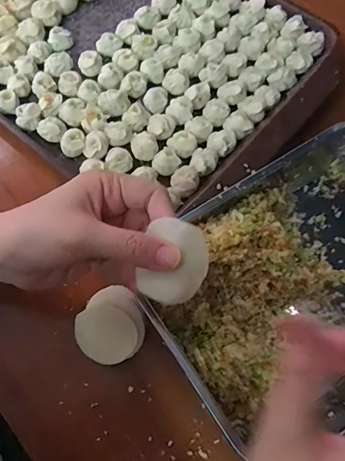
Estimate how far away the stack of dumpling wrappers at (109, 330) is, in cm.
32.1
